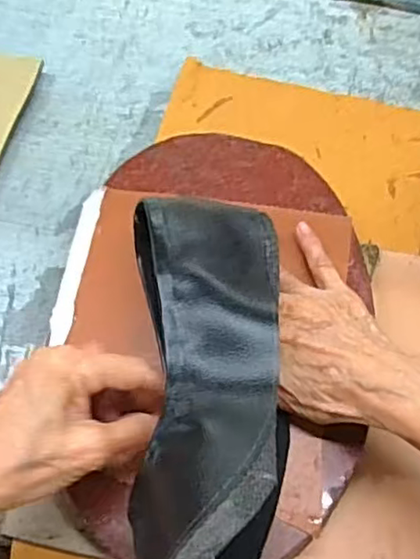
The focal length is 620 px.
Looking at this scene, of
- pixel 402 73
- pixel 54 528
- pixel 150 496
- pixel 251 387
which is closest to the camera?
pixel 150 496

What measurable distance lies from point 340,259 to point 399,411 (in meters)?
0.133

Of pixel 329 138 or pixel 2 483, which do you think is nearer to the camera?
pixel 2 483

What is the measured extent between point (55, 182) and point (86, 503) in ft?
0.815

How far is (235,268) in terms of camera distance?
1.138 ft

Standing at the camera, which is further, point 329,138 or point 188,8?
point 188,8

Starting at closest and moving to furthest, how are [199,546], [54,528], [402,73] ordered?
[199,546]
[54,528]
[402,73]

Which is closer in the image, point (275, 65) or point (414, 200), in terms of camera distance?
point (414, 200)

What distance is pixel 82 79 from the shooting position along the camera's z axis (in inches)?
21.25

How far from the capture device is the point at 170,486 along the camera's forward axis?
0.891 feet

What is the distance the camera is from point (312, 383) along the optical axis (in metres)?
0.336

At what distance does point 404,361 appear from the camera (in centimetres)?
32.4

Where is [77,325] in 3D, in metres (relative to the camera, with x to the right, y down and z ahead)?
(-0.082, 0.030, 0.393)

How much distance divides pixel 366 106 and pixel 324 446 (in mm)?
301

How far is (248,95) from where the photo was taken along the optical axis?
0.531 meters

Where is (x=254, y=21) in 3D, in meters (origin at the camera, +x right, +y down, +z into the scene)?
(0.040, -0.219, 0.578)

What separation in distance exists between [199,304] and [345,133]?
24.9 cm

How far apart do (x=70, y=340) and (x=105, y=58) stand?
27.3 centimetres

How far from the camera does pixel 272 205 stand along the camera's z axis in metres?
0.438

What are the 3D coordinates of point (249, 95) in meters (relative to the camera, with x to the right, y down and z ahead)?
(0.033, -0.145, 0.532)

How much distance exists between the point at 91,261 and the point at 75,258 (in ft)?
0.039

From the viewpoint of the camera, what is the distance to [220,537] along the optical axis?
0.737ft

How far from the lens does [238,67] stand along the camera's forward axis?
551 mm
